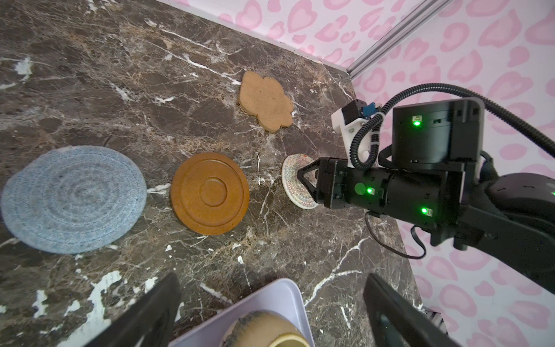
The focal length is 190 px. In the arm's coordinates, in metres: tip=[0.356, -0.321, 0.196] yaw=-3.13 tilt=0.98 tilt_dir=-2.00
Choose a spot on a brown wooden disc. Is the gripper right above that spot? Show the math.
Brown wooden disc: pixel (209, 193)
Spot straight below the gripper: (185, 269)
Gap right in the picture ≈ 0.015 m
Gap up in the picture ≈ 0.090 m
Picture right, in the arm's axes = (cos(yaw), sin(yaw)) = (cos(-3.13), sin(-3.13)) = (-1.000, -0.012)
Picture up, in the arm's axes = (-sin(yaw), cos(yaw)) = (0.012, -1.000)
Move = gap right * picture right + gap up * picture up = 0.015 * (-1.000, -0.012) + 0.090 * (0.012, -1.000) = (-0.014, -0.090) m
New position = tip + move = (0.356, -0.321) + (-0.014, -0.090) = (0.342, -0.411) m
Distance to move = sqrt((-0.014)^2 + (-0.090)^2) = 0.091 m
Lined up (within 0.02 m)? 0.091 >= 0.02, so no
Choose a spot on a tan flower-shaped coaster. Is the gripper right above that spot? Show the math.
Tan flower-shaped coaster: pixel (264, 101)
Spot straight below the gripper: (185, 269)
Gap right in the picture ≈ 0.101 m
Gap up in the picture ≈ 0.274 m
Picture right, in the arm's axes = (cos(yaw), sin(yaw)) = (cos(-3.13), sin(-3.13)) = (-1.000, -0.012)
Picture up, in the arm's axes = (-sin(yaw), cos(yaw)) = (0.012, -1.000)
Move = gap right * picture right + gap up * picture up = 0.101 * (-1.000, -0.012) + 0.274 * (0.012, -1.000) = (-0.098, -0.275) m
New position = tip + move = (0.356, -0.321) + (-0.098, -0.275) = (0.258, -0.596) m
Distance to move = sqrt((-0.098)^2 + (-0.275)^2) = 0.292 m
Lined up (within 0.02 m)? 0.292 >= 0.02, so no
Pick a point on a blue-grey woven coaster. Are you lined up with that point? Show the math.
Blue-grey woven coaster: pixel (74, 200)
Spot straight below the gripper: (185, 269)
Gap right in the picture ≈ -0.117 m
Gap up in the picture ≈ 0.062 m
Picture right, in the arm's axes = (cos(yaw), sin(yaw)) = (cos(-3.13), sin(-3.13)) = (-1.000, -0.012)
Picture up, in the arm's axes = (-sin(yaw), cos(yaw)) = (0.012, -1.000)
Move = gap right * picture right + gap up * picture up = -0.117 * (-1.000, -0.012) + 0.062 * (0.012, -1.000) = (0.118, -0.061) m
New position = tip + move = (0.356, -0.321) + (0.118, -0.061) = (0.474, -0.382) m
Distance to move = sqrt(0.118^2 + (-0.061)^2) = 0.133 m
Lined up (within 0.02 m)? 0.133 >= 0.02, so no
